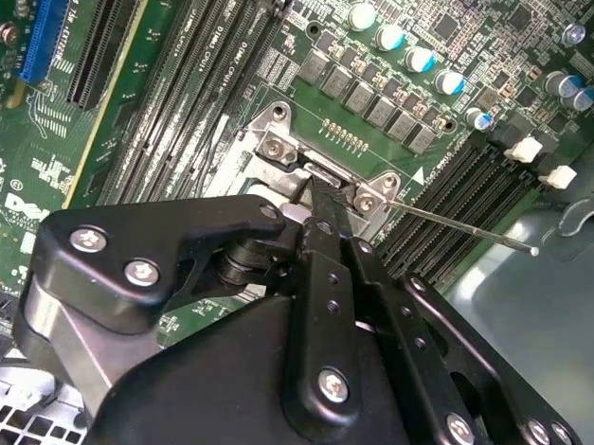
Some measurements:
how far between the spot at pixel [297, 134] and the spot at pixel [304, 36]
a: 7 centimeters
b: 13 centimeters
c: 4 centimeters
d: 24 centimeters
c

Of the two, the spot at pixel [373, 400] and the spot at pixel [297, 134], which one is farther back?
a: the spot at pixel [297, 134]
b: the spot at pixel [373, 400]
a

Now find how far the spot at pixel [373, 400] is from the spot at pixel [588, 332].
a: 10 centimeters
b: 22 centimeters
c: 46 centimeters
a

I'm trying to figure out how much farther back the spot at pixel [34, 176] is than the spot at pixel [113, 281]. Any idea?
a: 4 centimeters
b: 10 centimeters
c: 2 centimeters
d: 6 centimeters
b

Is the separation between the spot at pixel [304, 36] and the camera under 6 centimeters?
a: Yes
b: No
b

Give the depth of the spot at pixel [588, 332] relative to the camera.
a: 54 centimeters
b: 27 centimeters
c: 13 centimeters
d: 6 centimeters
c

